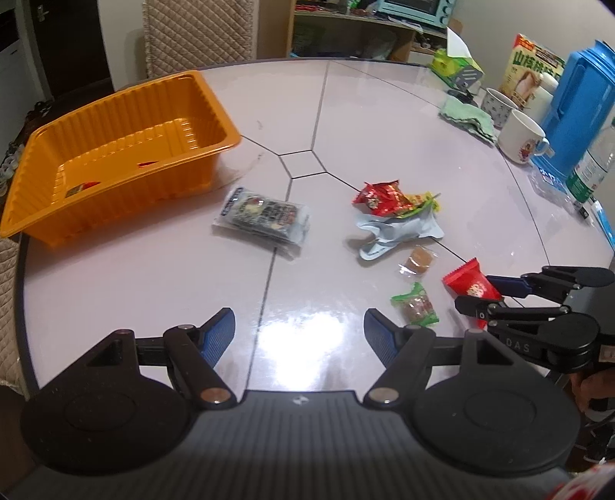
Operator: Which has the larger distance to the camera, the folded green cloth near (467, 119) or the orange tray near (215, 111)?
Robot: the folded green cloth
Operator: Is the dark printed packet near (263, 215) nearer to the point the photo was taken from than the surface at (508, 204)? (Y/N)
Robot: Y
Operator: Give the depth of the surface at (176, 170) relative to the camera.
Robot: 0.253 metres
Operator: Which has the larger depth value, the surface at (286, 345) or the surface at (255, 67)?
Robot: the surface at (255, 67)
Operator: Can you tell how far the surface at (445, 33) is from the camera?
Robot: 1.038 metres
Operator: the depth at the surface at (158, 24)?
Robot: 0.745 metres
